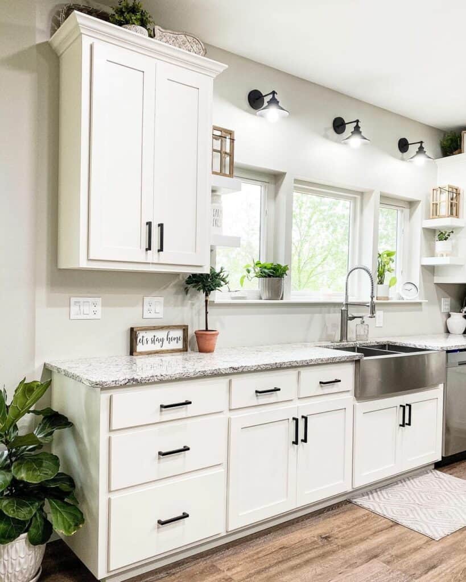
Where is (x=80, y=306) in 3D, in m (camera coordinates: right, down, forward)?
(-0.74, 0.08, 2.44)

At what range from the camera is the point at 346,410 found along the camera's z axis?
2.75 m

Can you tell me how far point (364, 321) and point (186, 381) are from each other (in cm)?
196

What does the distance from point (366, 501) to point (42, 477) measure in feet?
6.13

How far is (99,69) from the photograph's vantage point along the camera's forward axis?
7.05 ft

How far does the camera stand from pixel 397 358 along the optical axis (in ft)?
9.66

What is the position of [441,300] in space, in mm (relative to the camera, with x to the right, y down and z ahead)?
(1834, 87, 4395)

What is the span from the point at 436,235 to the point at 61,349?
3.33 metres

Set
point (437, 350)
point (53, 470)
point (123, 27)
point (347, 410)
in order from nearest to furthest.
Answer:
1. point (53, 470)
2. point (123, 27)
3. point (347, 410)
4. point (437, 350)

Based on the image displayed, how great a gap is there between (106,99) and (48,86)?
370 millimetres

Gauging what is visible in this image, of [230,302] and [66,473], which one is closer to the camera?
[66,473]

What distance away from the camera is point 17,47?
2.24 meters

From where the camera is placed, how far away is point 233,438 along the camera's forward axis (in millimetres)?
2281

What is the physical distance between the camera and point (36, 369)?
7.56ft

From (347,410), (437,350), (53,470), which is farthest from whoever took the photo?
(437,350)

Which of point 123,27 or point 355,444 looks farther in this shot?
point 355,444

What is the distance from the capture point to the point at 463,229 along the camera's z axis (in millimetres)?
4160

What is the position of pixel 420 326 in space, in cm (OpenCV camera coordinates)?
(157, 30, 418)

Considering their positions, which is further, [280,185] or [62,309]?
[280,185]

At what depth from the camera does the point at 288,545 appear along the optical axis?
2.37 meters

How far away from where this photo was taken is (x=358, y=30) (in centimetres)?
273

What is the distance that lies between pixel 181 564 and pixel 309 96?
9.53 feet

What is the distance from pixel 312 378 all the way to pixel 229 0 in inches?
76.9
